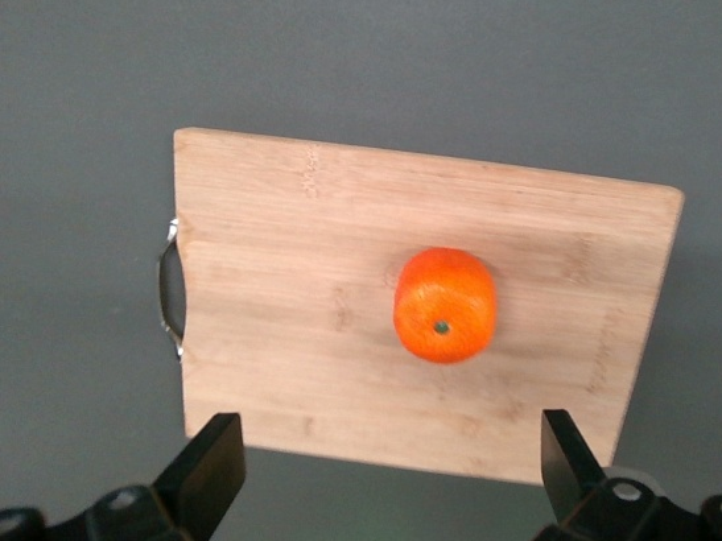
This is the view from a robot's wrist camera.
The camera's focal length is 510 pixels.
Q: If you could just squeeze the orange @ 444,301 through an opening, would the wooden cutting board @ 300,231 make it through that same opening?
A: no
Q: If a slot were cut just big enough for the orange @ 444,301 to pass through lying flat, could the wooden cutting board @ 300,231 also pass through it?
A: no
